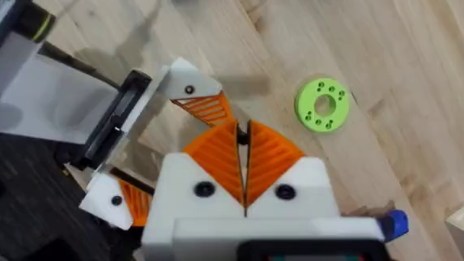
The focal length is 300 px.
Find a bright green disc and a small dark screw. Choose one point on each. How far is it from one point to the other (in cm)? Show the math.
Bright green disc: at (323, 86), depth ≈ 47.4 cm
Small dark screw: at (116, 199), depth ≈ 29.0 cm
Offset across the image ≈ 28.6 cm
Depth offset = 47.4 - 29.0 = 18.4 cm
Distance = √(offset across the image² + depth offset²) = √(28.6² + 18.4²) = 34.0 cm
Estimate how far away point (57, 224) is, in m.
1.34
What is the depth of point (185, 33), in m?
0.45
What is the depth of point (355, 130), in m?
0.51
